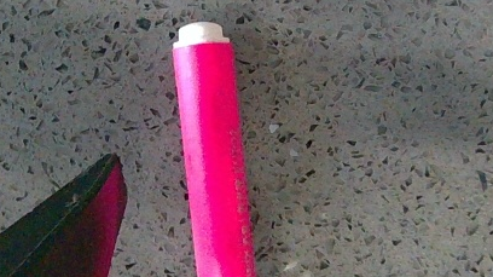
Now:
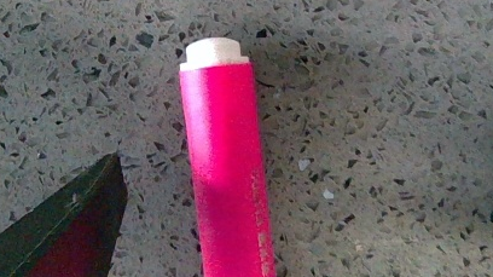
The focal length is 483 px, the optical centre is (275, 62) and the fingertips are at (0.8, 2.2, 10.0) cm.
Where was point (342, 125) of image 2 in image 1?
[305, 96]
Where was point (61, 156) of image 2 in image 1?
[71, 119]
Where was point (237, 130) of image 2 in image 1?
[219, 98]
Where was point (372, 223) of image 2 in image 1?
[329, 176]
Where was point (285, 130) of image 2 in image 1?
[259, 99]
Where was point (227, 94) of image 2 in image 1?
[211, 68]
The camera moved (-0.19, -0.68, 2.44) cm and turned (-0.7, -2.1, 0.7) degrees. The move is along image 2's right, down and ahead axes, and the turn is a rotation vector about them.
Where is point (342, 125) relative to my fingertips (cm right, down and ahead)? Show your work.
Match in image 1: (305, 96)
Lens distortion: small
With the camera's turn undone = (305, 96) rotated by (0.7, 2.1, -0.7) degrees = (323, 90)
Shift in y = 90 - 125 = -35 px
Pixels from centre = 90 - 62 = 28 px
Depth = (focal length * move down - pixels from centre * move ahead) / shift = (483 * (-0.68) - 28 * 2.44) / (-35) = (-328.44 - 68.32) / (-35) = -396.76 / (-35) = 11.3 cm
Right of the camera = (x - centre x) * depth / focal length = (342 - 275) * 11.3 / 483 = 1.6 cm
Down from the camera = (y - centre y) * depth / focal length = (125 - 62) * 11.3 / 483 = 1.5 cm
From the fingertips = (right, down, depth) - fingertips = (1.6, 1.5, 11.3) - (0.8, 2.2, 10.0) = (0.8, -0.7, 1.3) cm
Would closing now pinch that exact spot? maybe
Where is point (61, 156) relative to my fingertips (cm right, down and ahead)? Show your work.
Match in image 1: (71, 119)
Lens distortion: small
With the camera's turn undone = (71, 119) rotated by (0.7, 2.1, -0.7) degrees = (92, 115)
Shift in y = 115 - 156 = -41 px
Pixels from centre = 115 - 62 = 53 px
Depth = (focal length * move down - pixels from centre * move ahead) / shift = (483 * (-0.68) - 53 * 2.44) / (-41) = (-328.44 - 129.32) / (-41) = -457.76 / (-41) = 11.2 cm
Right of the camera = (x - centre x) * depth / focal length = (61 - 275) * 11.2 / 483 = -5.0 cm
Down from the camera = (y - centre y) * depth / focal length = (156 - 62) * 11.2 / 483 = 2.2 cm
From the fingertips = (right, down, depth) - fingertips = (-5.0, 2.2, 11.2) - (0.8, 2.2, 10.0) = (-5.8, 0.0, 1.2) cm
Would closing now pinch that exact spot? no
